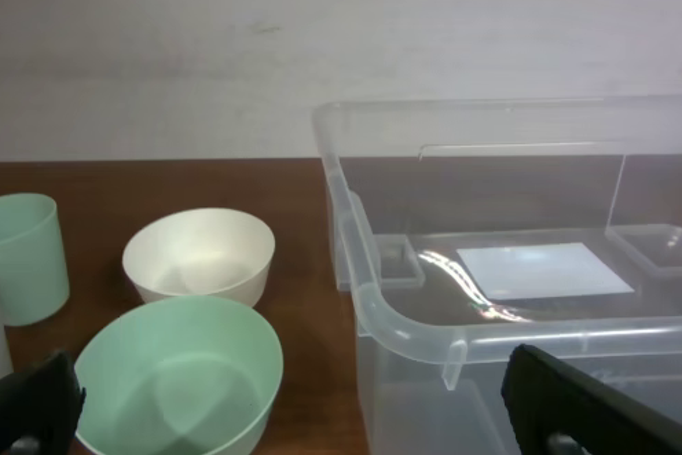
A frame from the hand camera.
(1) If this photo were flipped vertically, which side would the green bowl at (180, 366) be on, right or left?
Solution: left
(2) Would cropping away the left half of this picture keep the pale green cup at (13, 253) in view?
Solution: no
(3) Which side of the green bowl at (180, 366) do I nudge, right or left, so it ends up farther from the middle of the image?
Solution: right
